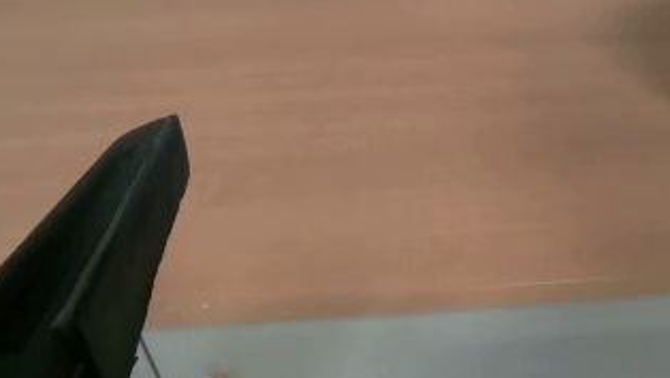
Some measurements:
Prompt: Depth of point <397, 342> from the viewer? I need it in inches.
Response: Approximately 16.4 inches

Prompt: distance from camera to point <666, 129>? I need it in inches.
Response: Approximately 18.8 inches

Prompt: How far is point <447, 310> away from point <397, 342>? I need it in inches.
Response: Approximately 1.7 inches

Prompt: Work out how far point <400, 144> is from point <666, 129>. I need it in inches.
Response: Approximately 7.6 inches

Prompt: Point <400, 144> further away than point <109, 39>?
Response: Nope

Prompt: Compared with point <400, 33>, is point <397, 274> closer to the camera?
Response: Yep

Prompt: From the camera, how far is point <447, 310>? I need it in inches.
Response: Approximately 15.4 inches

